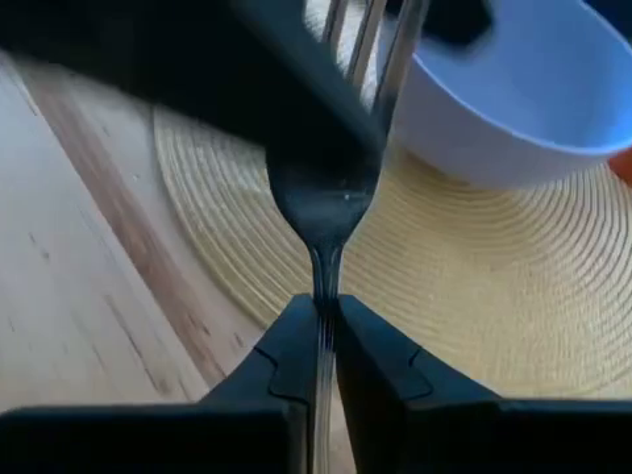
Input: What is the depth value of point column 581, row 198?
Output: About 29.2 cm.
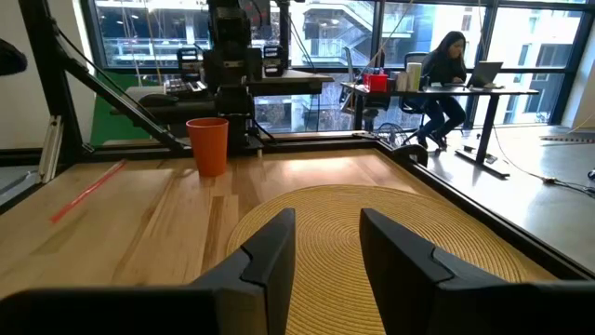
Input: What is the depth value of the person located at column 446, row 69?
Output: About 298.7 cm.
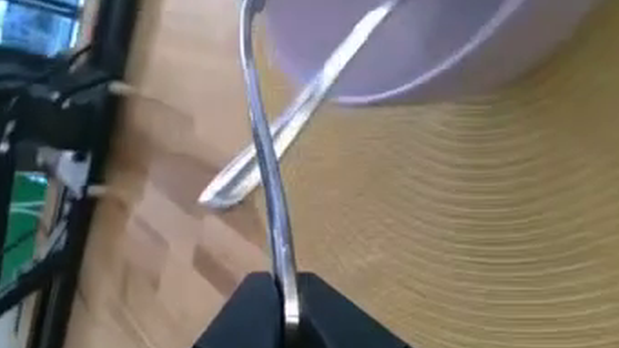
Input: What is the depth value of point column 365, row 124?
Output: About 30.2 cm.
